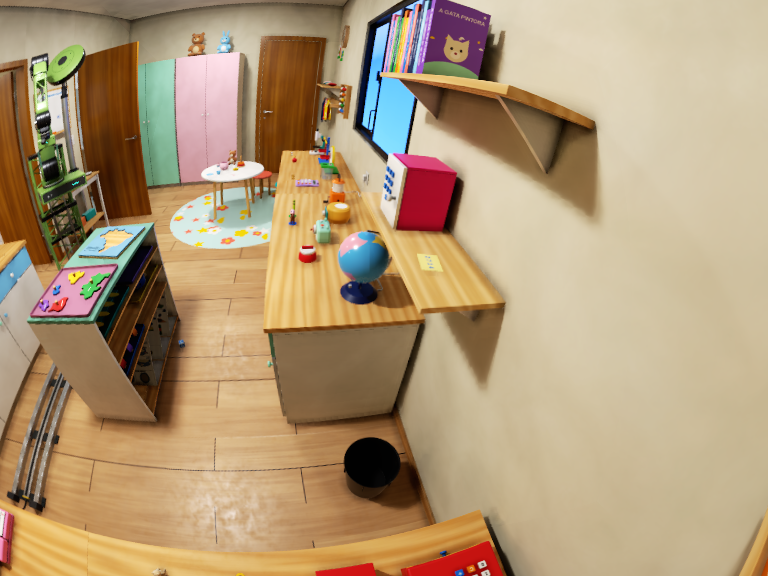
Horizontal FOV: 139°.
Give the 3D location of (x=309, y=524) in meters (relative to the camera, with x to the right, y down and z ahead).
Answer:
(-0.336, 1.068, 1.118)

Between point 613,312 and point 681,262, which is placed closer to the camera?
point 681,262

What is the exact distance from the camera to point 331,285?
4.356 ft

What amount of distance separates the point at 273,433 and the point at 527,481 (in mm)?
1278

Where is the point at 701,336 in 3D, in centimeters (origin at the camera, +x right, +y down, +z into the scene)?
(45.6, 7.0, 28.5)

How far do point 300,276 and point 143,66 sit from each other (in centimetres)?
422.8

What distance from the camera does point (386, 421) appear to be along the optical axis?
163.8 cm

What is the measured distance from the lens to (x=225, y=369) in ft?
5.620

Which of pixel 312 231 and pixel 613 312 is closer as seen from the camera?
pixel 613 312

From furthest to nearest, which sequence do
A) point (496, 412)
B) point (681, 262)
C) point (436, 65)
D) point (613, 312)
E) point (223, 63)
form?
point (223, 63)
point (496, 412)
point (436, 65)
point (613, 312)
point (681, 262)

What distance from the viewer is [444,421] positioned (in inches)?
43.47

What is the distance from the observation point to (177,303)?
2058mm

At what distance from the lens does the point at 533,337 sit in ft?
2.183

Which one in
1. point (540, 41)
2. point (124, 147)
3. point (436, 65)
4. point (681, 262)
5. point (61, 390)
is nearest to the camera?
point (681, 262)

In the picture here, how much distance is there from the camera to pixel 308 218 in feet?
5.902

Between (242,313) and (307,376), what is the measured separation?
1.080 metres

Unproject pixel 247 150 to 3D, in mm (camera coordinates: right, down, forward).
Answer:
(-2094, -2110, 4216)

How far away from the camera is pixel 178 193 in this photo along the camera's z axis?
3.633 meters

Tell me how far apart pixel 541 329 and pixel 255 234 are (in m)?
2.950

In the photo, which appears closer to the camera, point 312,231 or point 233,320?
point 312,231

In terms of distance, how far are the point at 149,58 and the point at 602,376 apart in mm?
5655

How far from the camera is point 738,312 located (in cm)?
22.5

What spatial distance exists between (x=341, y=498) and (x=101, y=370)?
4.216 ft
